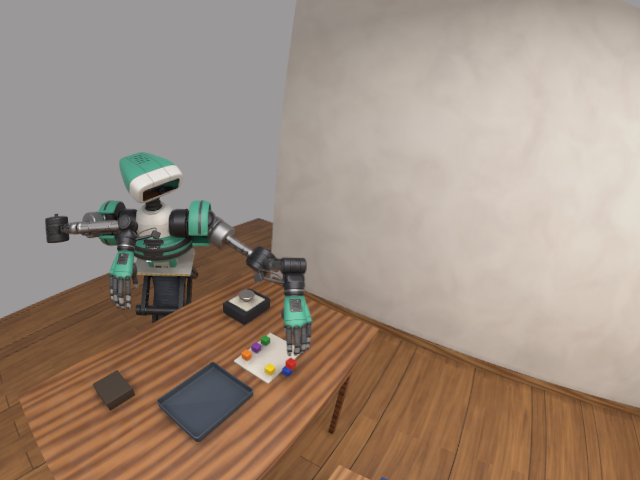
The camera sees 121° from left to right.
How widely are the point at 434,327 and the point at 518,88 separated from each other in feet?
5.81

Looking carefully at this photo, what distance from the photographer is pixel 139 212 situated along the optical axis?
1.08 metres

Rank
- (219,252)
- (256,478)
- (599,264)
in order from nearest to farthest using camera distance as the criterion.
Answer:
(256,478), (599,264), (219,252)

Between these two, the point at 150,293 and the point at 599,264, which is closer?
the point at 599,264

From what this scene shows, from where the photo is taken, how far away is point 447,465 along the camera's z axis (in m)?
1.26

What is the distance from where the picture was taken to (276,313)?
1219mm

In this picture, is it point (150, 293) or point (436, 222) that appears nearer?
point (436, 222)

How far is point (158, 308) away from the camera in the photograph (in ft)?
4.00

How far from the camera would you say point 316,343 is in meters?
1.08

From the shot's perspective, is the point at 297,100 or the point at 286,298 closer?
the point at 286,298

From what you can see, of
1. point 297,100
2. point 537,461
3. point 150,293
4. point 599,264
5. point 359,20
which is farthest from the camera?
point 150,293

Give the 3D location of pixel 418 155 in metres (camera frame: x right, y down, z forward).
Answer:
(0.644, -0.552, 1.863)

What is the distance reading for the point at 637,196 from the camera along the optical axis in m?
1.13

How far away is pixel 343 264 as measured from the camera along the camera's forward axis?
7.891 feet

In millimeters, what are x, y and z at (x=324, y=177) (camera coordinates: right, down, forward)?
(34, -474, 2272)

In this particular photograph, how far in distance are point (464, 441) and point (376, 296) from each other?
1.28 metres

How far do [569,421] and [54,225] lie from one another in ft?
10.28

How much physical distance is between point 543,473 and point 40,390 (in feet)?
8.11

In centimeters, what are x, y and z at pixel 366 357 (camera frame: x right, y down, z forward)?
(33.9, 85.6, 208.4)

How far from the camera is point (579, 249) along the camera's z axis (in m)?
1.44

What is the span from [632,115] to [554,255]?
1.07 metres

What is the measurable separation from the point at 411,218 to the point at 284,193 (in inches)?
42.36

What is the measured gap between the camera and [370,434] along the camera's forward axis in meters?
1.47
